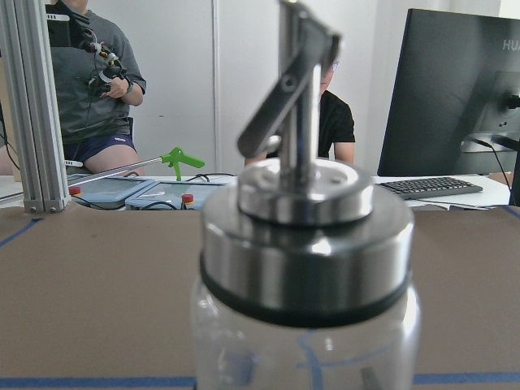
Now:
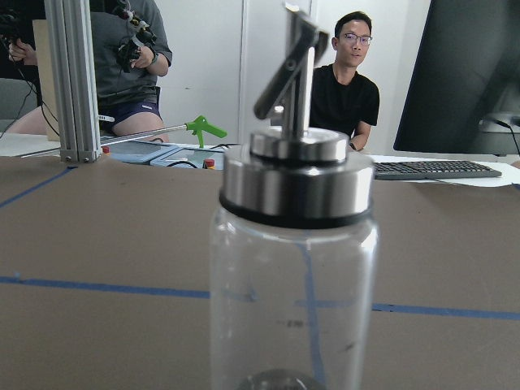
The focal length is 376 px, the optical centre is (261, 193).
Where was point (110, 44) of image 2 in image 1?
[80, 77]
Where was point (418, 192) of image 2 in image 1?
hidden
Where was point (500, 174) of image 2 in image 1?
[481, 189]
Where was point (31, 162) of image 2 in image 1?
out of view
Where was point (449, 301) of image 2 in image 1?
[466, 362]
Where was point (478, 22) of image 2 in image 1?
[453, 45]
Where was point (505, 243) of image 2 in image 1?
[509, 278]
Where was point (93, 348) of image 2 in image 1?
out of view
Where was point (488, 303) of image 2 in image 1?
[507, 360]
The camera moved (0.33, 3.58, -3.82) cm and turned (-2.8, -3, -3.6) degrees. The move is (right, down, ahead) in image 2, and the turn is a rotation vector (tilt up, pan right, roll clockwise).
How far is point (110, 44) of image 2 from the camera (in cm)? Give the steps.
Match in image 1: (80, 77)
Lens distortion: small
Without the rotation = (80, 77) rotated by (2.8, 3, 3.6) degrees = (109, 49)
Disparity in y = 49 - 44 = 5 px, too small to triangulate
Estimated depth ≈ 155.1 cm
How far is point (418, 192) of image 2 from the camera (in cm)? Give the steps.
Match in image 1: hidden, so can't triangulate
Estimated depth ≈ 64.8 cm
